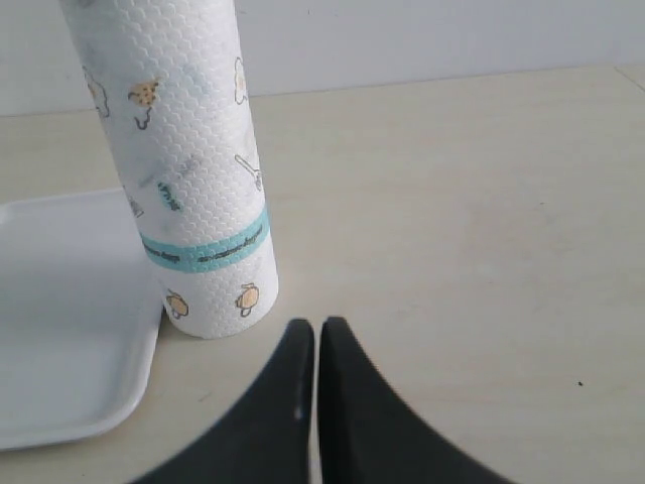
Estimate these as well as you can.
**To get the tool pointing straight at the printed paper towel roll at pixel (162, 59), which way do I go and by how much?
(a) right by 7.1 centimetres, then up by 6.1 centimetres
(b) left by 7.1 centimetres, then up by 6.1 centimetres
(c) left by 7.1 centimetres, then down by 6.1 centimetres
(d) right by 7.1 centimetres, then down by 6.1 centimetres**
b

**fingertips to the printed paper towel roll, forward component along the approach axis only?
(a) 24.9 centimetres
(b) 8.0 centimetres
(c) 14.1 centimetres
(d) 4.6 centimetres**
c

**if the hand moves 40 centimetres straight ahead, does it still fall short of the white tray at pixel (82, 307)
(a) Yes
(b) No**
b

**Estimate the left/right move needed to align the gripper with the white tray.
(a) right by 17.6 centimetres
(b) left by 17.6 centimetres**
b

